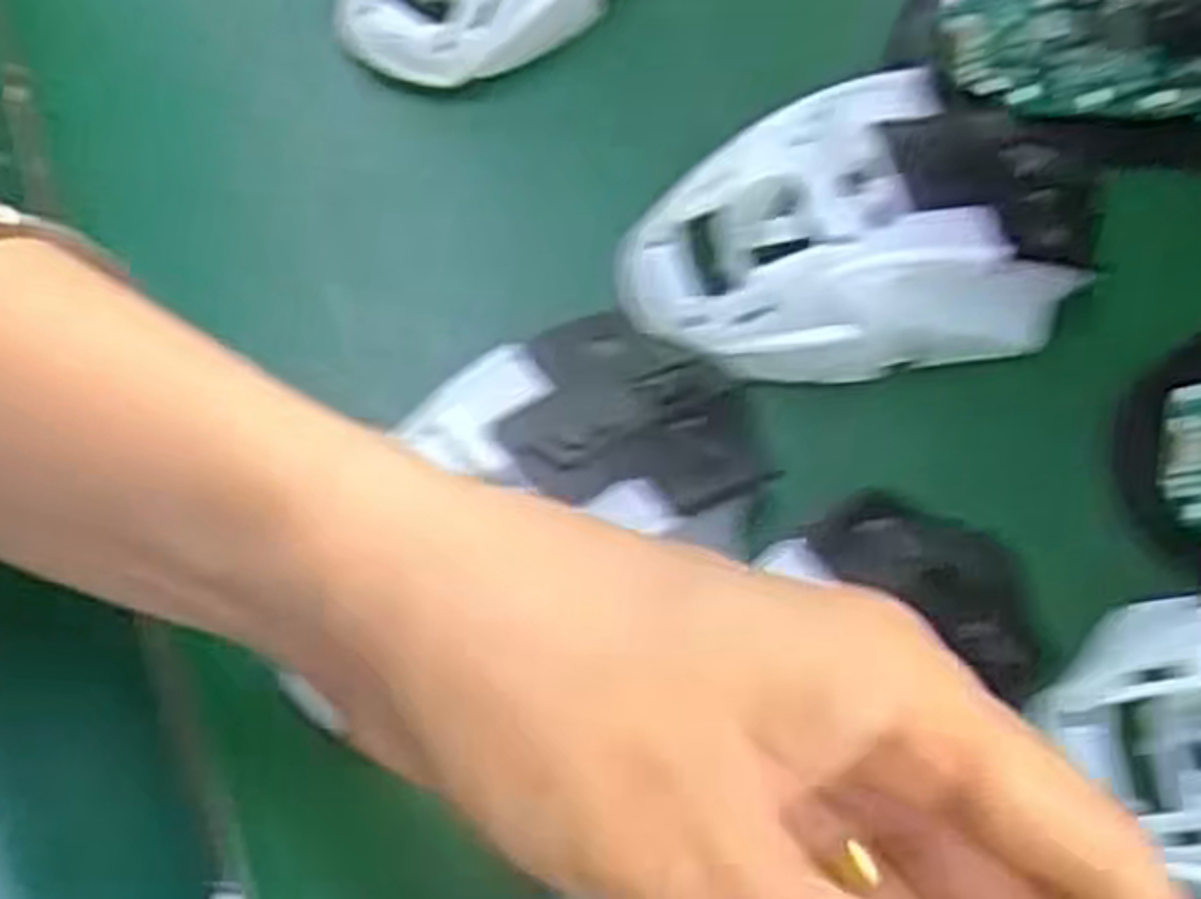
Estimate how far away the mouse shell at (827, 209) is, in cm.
33.5
